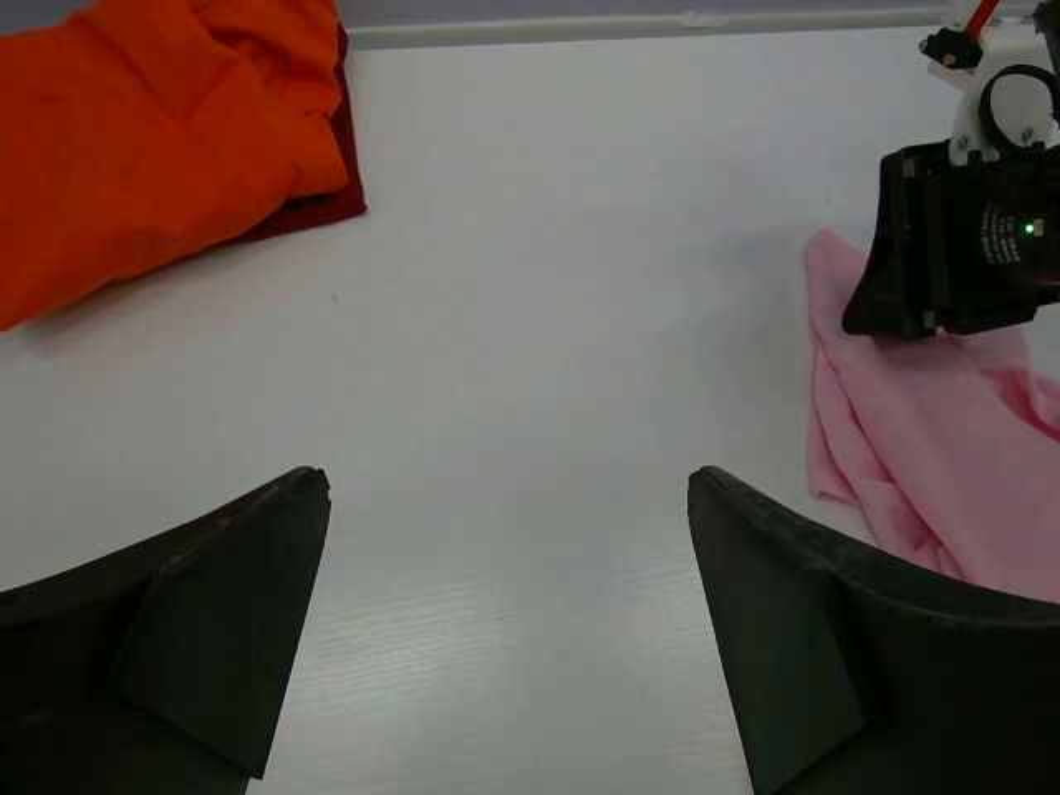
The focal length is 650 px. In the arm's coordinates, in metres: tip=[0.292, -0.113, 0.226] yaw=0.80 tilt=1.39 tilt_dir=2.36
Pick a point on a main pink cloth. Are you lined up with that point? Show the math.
Main pink cloth: pixel (933, 431)
Spot straight below the gripper: (502, 636)
Offset right in the picture: about 0.245 m
Offset up in the picture: about 0.105 m
Picture right, in the arm's axes = (cos(yaw), sin(yaw)) = (cos(0.80), sin(0.80)) = (0.697, 0.717)
Picture up, in the arm's axes = (-sin(yaw), cos(yaw)) = (-0.717, 0.697)
Move = offset right * picture right + offset up * picture up = 0.245 * (0.697, 0.717) + 0.105 * (-0.717, 0.697) = (0.095, 0.249) m
New position = tip + move = (0.292, -0.113) + (0.095, 0.249) = (0.387, 0.136) m
Distance to move = sqrt(0.095^2 + 0.249^2) = 0.267 m
Lined up (within 0.02 m)? 0.267 >= 0.02, so no
